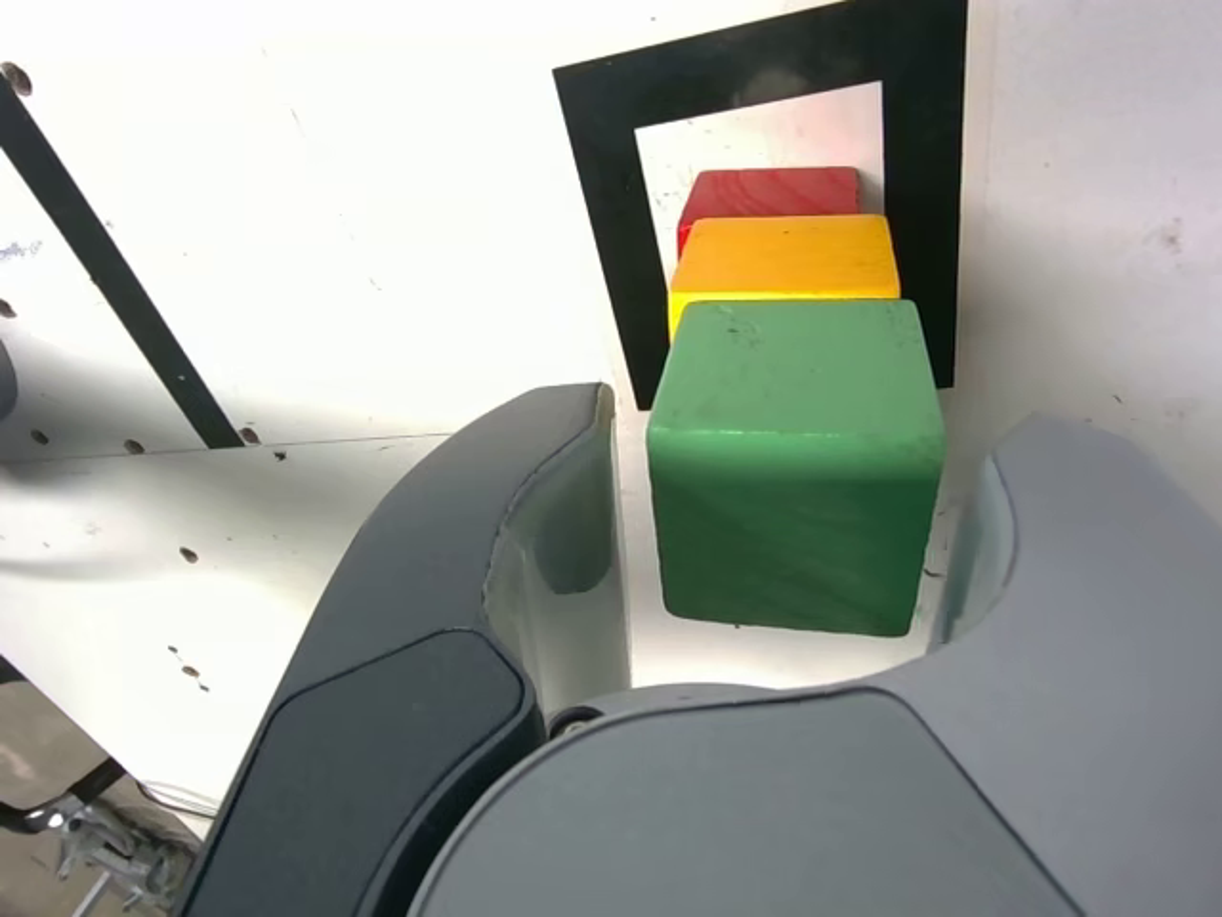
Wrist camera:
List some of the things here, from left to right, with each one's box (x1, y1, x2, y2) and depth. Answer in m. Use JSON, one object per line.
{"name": "green wooden block", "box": [647, 300, 945, 636], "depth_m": 0.098}
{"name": "yellow wooden block", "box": [668, 214, 899, 338], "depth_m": 0.141}
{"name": "red wooden block", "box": [678, 166, 861, 254], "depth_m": 0.181}

